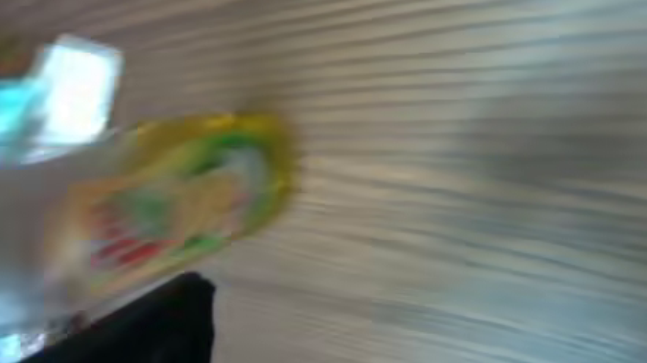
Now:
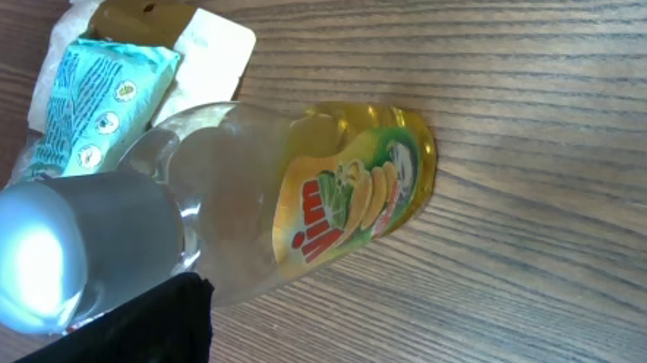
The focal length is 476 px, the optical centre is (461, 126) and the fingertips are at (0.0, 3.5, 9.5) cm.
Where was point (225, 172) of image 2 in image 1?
out of view
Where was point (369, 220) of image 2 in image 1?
[209, 225]
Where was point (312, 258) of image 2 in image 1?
[130, 271]
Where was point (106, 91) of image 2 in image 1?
out of view
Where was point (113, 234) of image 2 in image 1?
out of view
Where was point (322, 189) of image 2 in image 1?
[118, 208]
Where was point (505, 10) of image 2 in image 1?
[326, 3]
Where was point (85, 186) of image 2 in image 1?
out of view
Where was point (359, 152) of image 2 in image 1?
[168, 167]
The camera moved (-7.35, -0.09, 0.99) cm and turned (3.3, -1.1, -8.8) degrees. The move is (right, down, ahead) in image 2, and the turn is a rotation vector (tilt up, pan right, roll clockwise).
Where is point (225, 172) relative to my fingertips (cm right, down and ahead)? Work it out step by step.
Same point in image 1: out of view, so can't triangulate
Depth ≈ 12.4 cm
Right of the camera = (x - centre x) · depth / focal length = (225 - 461) · 12.4 / 476 = -6.1 cm
Down from the camera = (y - centre y) · depth / focal length = (172 - 126) · 12.4 / 476 = 1.2 cm
Offset = (right, down, depth) - fingertips = (-6.1, 1.2, 12.4) - (0.0, 3.5, 9.5) = (-6.1, -2.3, 2.9) cm
Would closing now pinch that exact spot? no
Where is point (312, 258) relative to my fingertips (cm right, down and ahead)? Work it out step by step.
Same point in image 1: (130, 271)
Lens distortion: small
Corrected for the turn = (130, 271) rotated by (-3.3, 1.1, 8.8) degrees = (118, 247)
Disparity in x = 118 - 312 = -194 px
Pixels from centre = 118 - 461 = -343 px
Depth = (focal length · move right - pixels from centre · move ahead) / disparity = (476 · (-7.35) - (-343) · 0.99) / (-194) = (-3498.6 - (-339.57)) / (-194) = -3159.03 / (-194) = 16.3 cm
Right of the camera = (x - centre x) · depth / focal length = (312 - 461) · 16.3 / 476 = -5.1 cm
Down from the camera = (y - centre y) · depth / focal length = (258 - 126) · 16.3 / 476 = 4.5 cm
Offset = (right, down, depth) - fingertips = (-5.1, 4.5, 16.3) - (0.0, 3.5, 9.5) = (-5.1, 1.0, 6.8) cm
Would closing now pinch that exact spot? no
